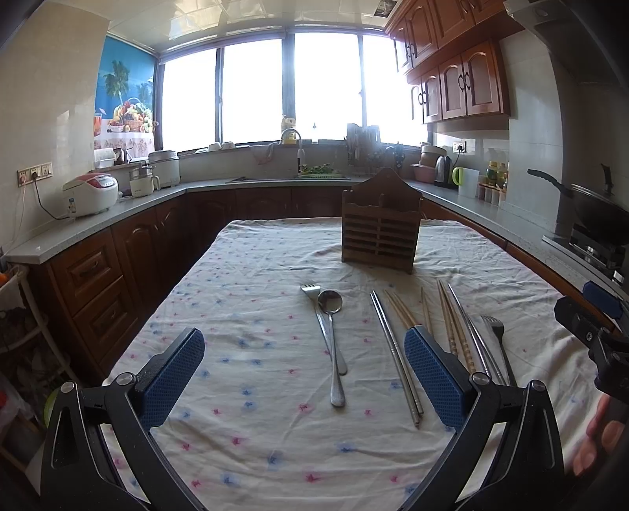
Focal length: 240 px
Q1. Which of these is closer to the viewer: pixel (x=294, y=381) or pixel (x=296, y=312)?
A1. pixel (x=294, y=381)

Q2. Need the closer of pixel (x=306, y=413) and pixel (x=497, y=149) to the camera.
A2. pixel (x=306, y=413)

Q3. What's the range from the camera to pixel (x=275, y=52)? [cm] Digits only.
A3. 162.6

Q4. How far away does pixel (x=223, y=175) sit from the point where this was shot? [cm] Digits only.
A4. 191.3

Q5. the depth at pixel (x=406, y=397)? [cm] Digits only.
A5. 18.7

